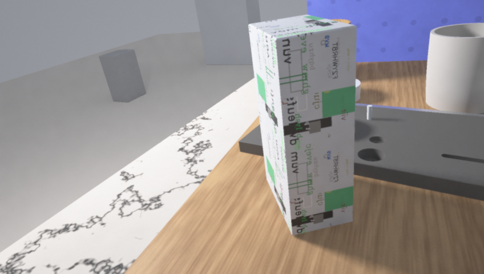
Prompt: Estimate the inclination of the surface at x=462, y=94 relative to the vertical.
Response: 4 deg.

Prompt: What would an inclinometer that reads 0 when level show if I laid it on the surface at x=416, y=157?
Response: 0 deg.

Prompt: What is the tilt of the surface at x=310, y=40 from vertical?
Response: 0 deg.

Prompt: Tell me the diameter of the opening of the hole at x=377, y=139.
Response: 1.3 centimeters.

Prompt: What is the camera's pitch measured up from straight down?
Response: 64 deg.

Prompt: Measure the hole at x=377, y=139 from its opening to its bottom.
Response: 0.4 centimeters.

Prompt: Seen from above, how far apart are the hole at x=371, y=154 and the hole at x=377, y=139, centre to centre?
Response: 2.7 centimeters.

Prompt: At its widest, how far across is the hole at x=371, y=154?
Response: 2.1 centimeters.

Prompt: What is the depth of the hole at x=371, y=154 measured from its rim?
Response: 1.0 centimeters.

